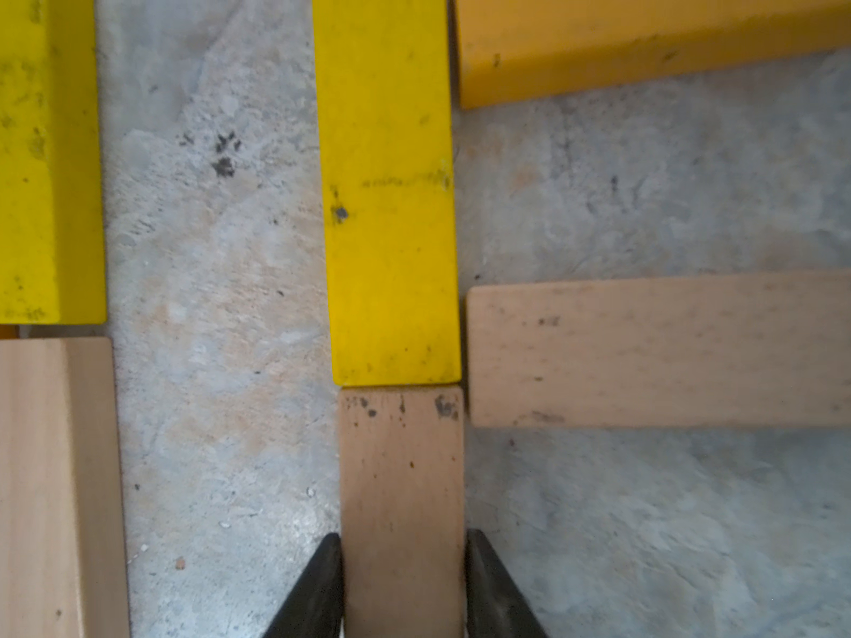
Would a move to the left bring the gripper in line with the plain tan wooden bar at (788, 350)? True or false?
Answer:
False.
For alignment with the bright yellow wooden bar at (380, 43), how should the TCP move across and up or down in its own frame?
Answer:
0.5 cm left and 10.7 cm up.
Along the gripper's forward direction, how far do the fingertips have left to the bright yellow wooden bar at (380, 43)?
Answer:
3.5 cm.
